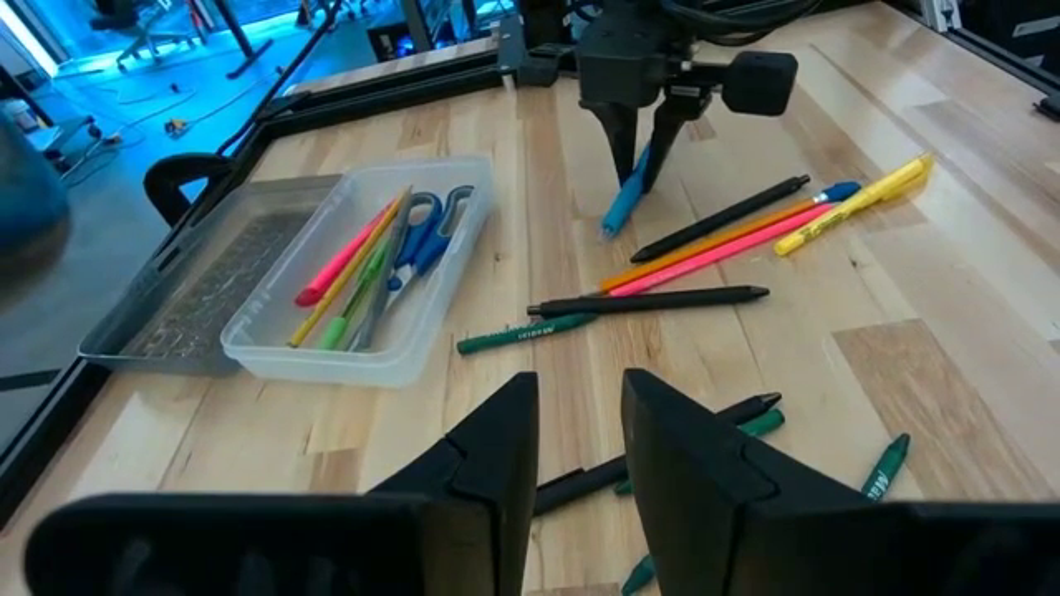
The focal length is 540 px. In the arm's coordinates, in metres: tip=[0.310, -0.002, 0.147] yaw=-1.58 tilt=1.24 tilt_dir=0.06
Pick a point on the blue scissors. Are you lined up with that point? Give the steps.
Blue scissors: at (423, 232)
Going straight down, the gripper lands: below the image
Gap right in the image ≈ -0.123 m
Gap up in the image ≈ 0.282 m
Image right, in the arm's axes = (cos(yaw), sin(yaw)) = (cos(-1.58), sin(-1.58)) = (-0.009, -1.000)
Image up, in the arm's axes = (-sin(yaw), cos(yaw)) = (1.000, -0.009)
Move = gap right · image right + gap up · image up = -0.123 · (-0.009, -1.000) + 0.282 · (1.000, -0.009) = (0.283, 0.120) m
New position = tip + move = (0.310, -0.002) + (0.283, 0.120) = (0.593, 0.118) m
Distance to move = √(0.283² + 0.120²) = 0.307 m
Lined up (within 0.02 m)? 0.307 ≥ 0.02, so no
